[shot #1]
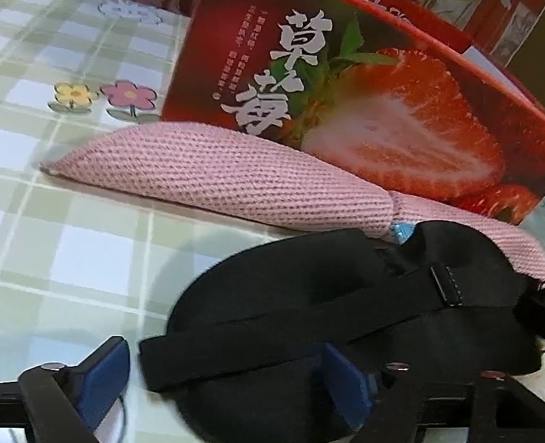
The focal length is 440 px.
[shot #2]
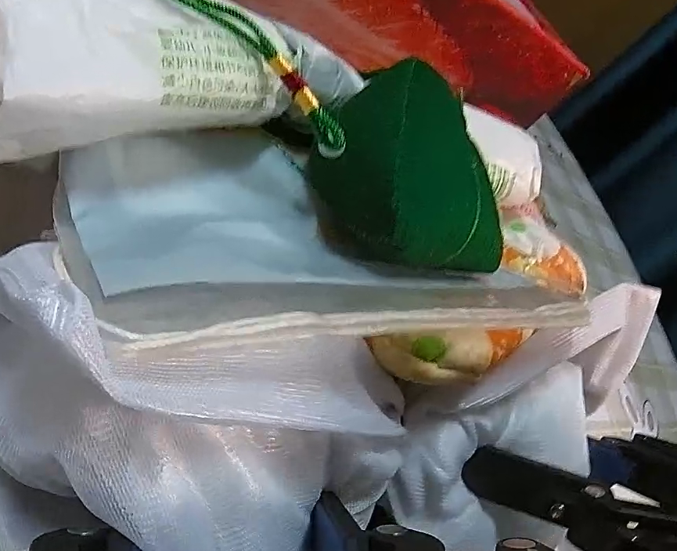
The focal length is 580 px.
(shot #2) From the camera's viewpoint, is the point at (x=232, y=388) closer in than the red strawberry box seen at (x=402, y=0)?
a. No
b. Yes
b
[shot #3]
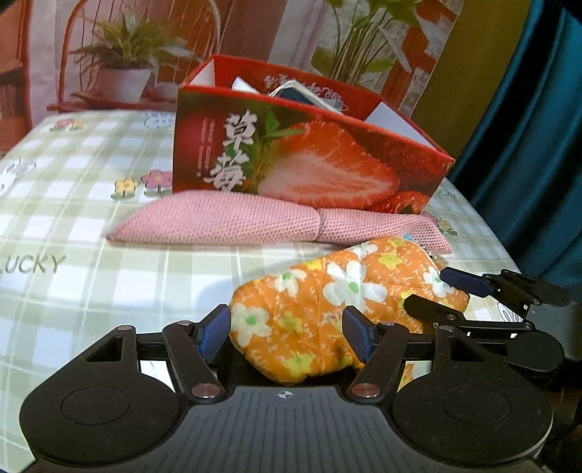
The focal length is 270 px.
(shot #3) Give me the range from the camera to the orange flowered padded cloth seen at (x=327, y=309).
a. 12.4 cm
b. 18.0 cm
b
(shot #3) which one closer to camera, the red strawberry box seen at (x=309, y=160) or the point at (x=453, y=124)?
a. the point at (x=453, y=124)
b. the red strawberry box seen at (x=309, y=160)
b
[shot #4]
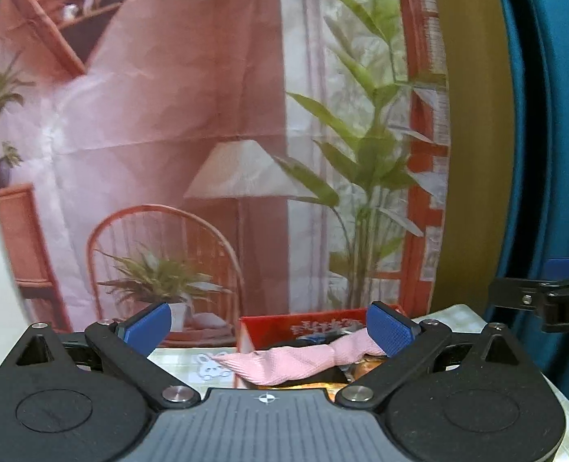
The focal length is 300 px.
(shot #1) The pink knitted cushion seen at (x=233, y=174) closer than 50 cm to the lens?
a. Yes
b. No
a
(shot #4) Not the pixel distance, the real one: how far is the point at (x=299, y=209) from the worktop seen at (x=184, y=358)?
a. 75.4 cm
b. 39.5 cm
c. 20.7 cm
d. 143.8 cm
b
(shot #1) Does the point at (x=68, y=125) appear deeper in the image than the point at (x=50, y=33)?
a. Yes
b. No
b
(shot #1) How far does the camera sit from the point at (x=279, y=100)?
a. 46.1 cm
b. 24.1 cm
b
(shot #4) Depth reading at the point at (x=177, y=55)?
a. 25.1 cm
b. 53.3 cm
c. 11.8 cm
b
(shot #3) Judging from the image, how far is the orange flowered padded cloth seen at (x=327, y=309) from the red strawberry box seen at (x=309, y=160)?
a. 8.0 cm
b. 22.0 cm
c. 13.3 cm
c
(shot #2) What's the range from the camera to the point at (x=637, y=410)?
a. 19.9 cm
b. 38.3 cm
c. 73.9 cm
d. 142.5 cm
b
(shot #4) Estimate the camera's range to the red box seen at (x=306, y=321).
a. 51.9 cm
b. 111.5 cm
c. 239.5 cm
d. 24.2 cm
a
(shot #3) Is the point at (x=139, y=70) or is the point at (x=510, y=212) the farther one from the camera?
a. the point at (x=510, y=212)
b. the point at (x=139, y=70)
a
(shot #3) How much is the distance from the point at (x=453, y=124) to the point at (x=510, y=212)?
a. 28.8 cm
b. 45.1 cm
a
